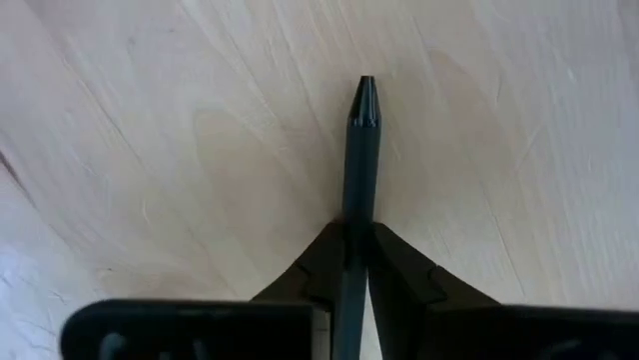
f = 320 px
> distance from the spot at pixel (7, 123) to the black pen near (361, 150)?
a) 4.0 inches b) 2.7 inches
a) 4.0 inches
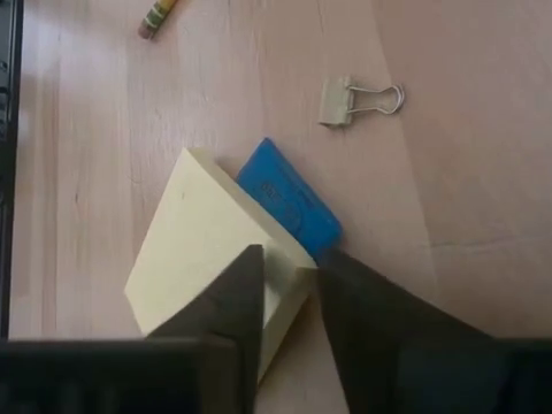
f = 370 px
> distance from the spot at pixel (407, 216) to the blue eraser near (286, 198)?
a) 1.5 inches b) 0.7 inches c) 0.3 inches
a) 1.5 inches
